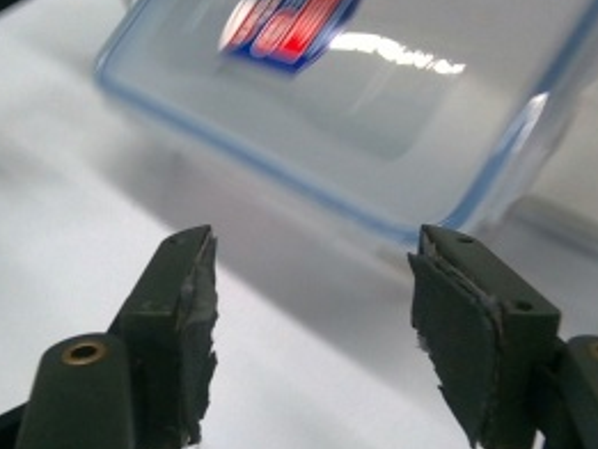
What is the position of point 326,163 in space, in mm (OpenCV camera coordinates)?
(9, -21, 176)

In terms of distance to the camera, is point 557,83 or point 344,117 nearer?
point 557,83

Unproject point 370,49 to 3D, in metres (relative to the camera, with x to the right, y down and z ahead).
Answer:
(0.025, -0.063, 0.182)

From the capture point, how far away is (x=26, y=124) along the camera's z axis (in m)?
0.329

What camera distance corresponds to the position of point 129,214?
260 millimetres

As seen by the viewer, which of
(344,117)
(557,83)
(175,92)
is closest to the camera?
(557,83)

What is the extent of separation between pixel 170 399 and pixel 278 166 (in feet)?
0.392

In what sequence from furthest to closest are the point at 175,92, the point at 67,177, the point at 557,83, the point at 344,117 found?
the point at 67,177, the point at 175,92, the point at 344,117, the point at 557,83

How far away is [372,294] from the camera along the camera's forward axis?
0.684 ft

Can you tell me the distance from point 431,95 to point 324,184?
1.83 inches

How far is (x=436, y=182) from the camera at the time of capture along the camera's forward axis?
16.0 cm

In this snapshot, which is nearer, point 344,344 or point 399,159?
point 399,159

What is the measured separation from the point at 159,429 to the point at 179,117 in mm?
156

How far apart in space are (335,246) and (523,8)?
115 millimetres

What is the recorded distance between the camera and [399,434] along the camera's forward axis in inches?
6.78

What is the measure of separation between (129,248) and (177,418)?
187 mm

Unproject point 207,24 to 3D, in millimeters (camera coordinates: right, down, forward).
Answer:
(-40, -87, 215)

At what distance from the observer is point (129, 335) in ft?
0.228

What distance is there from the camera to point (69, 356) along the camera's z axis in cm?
6.6

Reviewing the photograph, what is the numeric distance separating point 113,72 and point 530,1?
17.5 cm

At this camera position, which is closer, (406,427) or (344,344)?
(406,427)

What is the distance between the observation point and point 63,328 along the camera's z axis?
0.727ft

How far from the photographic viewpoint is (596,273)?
0.194m
